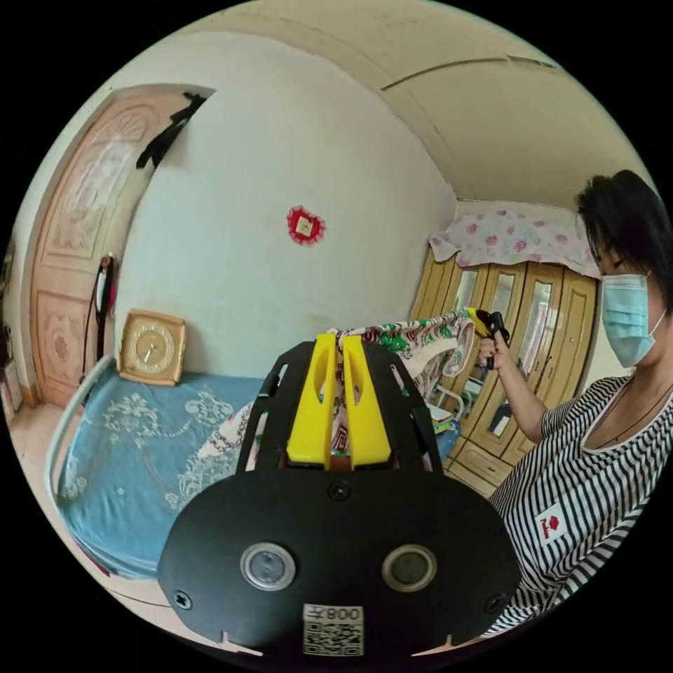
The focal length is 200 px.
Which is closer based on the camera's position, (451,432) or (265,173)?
(265,173)

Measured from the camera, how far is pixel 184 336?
0.913m

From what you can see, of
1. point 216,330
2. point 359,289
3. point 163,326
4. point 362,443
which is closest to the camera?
point 362,443

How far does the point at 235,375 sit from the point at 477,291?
84.49 inches

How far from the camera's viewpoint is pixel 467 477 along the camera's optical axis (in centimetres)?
138.0

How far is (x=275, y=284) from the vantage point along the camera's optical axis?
1209 millimetres

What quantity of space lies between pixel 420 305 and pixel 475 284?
0.617 meters

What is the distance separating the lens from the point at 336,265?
1416 mm

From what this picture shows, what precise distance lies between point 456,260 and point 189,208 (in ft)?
7.294

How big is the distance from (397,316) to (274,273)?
134.3 cm

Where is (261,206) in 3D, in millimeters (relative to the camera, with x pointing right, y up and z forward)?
(-480, 822, 978)

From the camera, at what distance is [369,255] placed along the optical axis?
1.559 m

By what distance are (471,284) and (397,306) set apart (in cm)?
78.7

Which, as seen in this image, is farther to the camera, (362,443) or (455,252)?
(455,252)

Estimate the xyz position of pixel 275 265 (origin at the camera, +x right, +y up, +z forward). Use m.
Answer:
(-0.409, 0.486, 1.167)

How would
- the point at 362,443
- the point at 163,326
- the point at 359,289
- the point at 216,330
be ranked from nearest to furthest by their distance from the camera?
the point at 362,443, the point at 163,326, the point at 216,330, the point at 359,289

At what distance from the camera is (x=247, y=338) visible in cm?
120.0

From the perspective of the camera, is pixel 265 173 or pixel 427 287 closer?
pixel 265 173

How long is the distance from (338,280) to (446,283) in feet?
3.755

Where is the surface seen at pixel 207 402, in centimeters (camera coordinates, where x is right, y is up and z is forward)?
(-69.1, -32.0, 86.7)

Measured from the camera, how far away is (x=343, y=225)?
133.7cm

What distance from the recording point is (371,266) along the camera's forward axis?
1.615 metres

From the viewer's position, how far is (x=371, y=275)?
1635 millimetres
